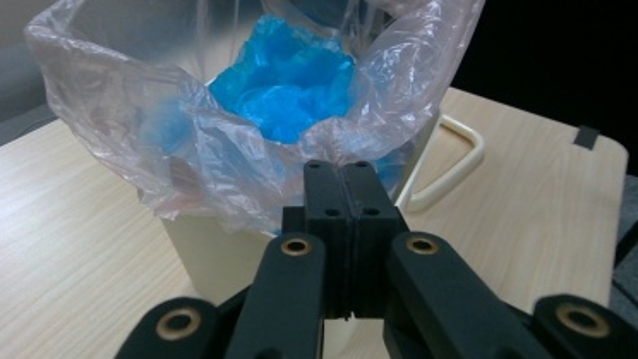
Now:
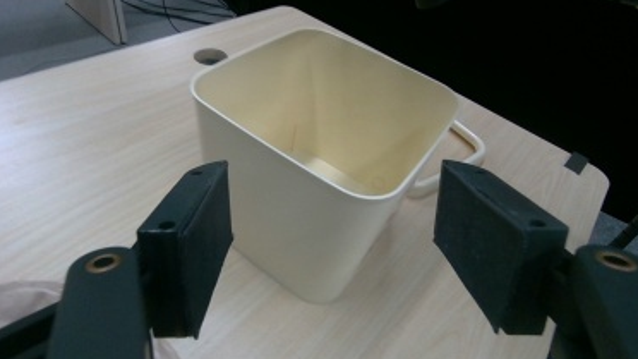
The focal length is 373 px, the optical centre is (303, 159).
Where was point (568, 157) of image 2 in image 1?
[576, 132]
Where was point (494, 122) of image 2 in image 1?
[489, 109]
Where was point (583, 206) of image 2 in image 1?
[604, 185]
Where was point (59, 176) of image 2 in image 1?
[25, 260]
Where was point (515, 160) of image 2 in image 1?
[519, 147]
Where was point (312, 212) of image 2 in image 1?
hidden
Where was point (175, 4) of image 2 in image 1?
hidden
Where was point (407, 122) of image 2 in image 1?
hidden
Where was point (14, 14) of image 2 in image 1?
out of view
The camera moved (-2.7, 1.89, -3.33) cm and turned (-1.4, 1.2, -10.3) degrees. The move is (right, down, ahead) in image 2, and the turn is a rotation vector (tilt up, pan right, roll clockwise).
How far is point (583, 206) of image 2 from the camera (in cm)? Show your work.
In image 1: (604, 185)
Lens distortion: small
Corrected for the turn = (604, 185) rotated by (1.4, -1.2, 10.3) degrees = (582, 227)
Shift in y = 227 − 206 = 21 px
Pixels from centre = 227 − 159 = 68 px
Depth = (focal length × move down − pixels from centre × move ahead) ÷ shift = (373 × 1.89 − 68 × (-3.33)) ÷ 21 = (704.97 − (-226.44)) ÷ 21 = 931.41 ÷ 21 = 44.4 cm
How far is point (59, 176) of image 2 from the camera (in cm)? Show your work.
In image 1: (25, 260)
Lens distortion: small
Corrected for the turn = (25, 260) rotated by (1.4, -1.2, 10.3) degrees = (1, 199)
Shift in x = 1 − 59 = -58 px
Pixels from centre = 1 − 303 = -302 px
Depth = (focal length × move right − pixels from centre × move ahead) ÷ shift = (373 × (-2.7) − (-302) × (-3.33)) ÷ (-58) = (-1007.1 − 1005.66) ÷ (-58) = -2012.76 ÷ (-58) = 34.7 cm
